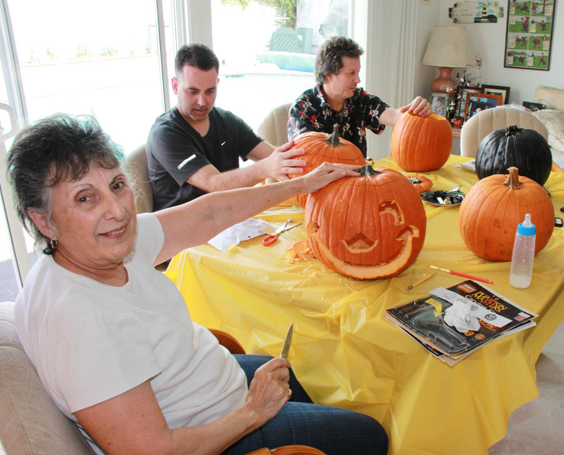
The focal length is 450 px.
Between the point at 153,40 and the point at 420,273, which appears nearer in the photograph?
the point at 420,273

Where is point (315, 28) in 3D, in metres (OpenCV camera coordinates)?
(0.27, -1.61, 3.67)

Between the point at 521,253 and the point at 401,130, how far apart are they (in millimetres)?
1068

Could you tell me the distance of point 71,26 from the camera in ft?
7.66

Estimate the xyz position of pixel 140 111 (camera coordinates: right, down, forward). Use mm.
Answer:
(-889, -728, 2861)

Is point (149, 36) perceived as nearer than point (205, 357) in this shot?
No

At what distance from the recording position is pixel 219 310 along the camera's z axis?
148cm

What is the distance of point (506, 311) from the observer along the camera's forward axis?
3.61 ft

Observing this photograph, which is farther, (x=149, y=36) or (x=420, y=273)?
(x=149, y=36)

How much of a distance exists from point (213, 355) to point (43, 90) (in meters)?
1.84

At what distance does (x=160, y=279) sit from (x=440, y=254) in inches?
33.8

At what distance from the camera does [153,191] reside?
2.03m

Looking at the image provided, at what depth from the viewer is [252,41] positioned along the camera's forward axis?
3277 mm

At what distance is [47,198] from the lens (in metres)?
0.84

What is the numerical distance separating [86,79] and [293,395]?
6.82 ft

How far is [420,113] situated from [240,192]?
115cm

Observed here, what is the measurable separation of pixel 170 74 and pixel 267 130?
75 cm

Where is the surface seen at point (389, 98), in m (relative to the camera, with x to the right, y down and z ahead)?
(0.95, -1.14, 4.04)

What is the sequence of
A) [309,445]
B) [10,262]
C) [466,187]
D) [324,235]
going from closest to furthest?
[309,445] → [324,235] → [466,187] → [10,262]

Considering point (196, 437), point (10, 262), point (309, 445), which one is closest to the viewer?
point (196, 437)

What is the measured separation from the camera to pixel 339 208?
1.27 meters

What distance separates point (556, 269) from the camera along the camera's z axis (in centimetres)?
131

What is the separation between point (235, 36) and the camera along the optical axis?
3143mm
